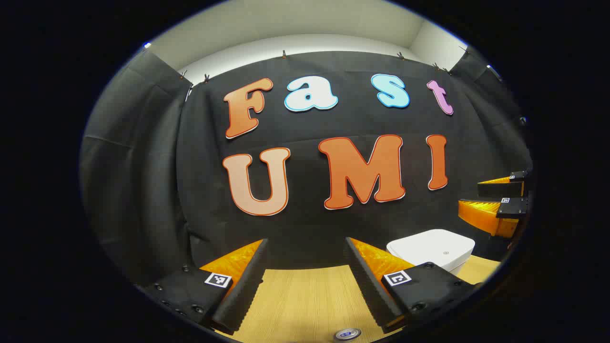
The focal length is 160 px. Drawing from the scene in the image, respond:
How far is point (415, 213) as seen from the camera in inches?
21.26

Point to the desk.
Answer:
[305, 300]

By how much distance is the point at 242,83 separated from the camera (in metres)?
0.674

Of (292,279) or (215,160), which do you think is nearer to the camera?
(292,279)

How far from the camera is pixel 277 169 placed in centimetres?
59.1

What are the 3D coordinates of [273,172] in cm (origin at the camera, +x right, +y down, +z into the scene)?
(-12.3, -1.2, 59.3)

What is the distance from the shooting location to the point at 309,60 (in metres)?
0.638

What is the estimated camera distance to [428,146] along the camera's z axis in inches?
20.75

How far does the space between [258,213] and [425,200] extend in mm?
753

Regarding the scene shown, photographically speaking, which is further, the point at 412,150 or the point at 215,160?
the point at 215,160

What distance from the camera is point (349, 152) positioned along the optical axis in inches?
21.60

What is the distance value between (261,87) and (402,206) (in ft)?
3.057

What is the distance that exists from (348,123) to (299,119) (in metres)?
0.198

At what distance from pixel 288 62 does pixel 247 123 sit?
51.1 cm

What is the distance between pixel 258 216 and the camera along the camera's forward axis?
597 mm

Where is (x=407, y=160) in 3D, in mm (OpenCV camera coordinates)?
(432, -67, 538)

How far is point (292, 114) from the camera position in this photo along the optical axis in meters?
0.604
